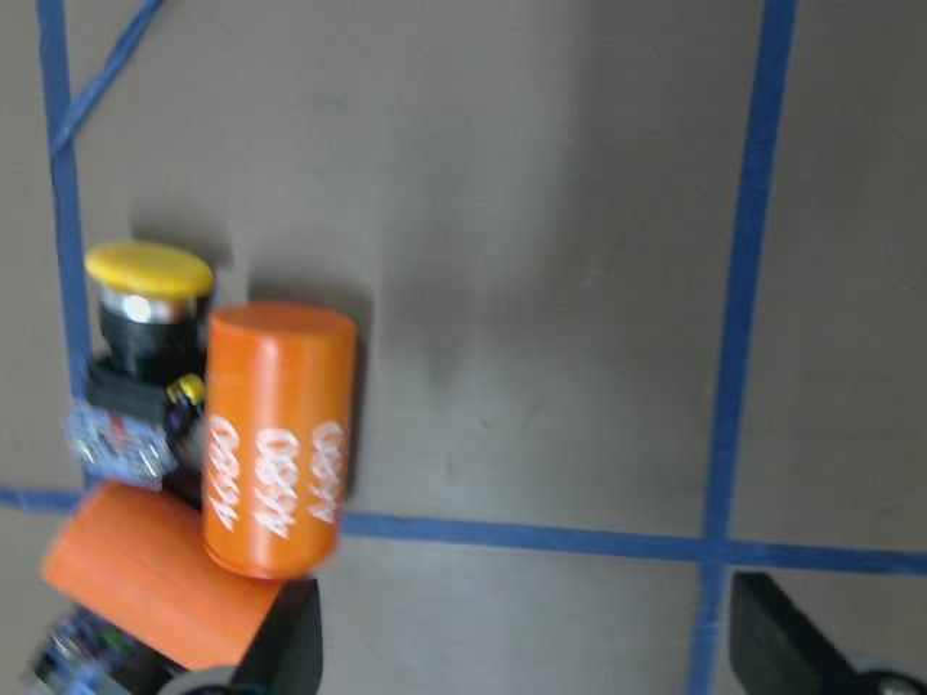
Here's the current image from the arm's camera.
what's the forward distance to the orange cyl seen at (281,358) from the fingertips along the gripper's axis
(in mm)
51
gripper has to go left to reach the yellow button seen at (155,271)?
yes
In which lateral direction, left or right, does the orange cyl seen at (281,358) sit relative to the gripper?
left
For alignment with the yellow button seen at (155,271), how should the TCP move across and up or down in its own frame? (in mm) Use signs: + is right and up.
[-115, 76]
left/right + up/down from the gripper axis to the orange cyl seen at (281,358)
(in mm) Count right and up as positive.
[-70, 49]
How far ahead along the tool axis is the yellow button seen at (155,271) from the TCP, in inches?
2.6
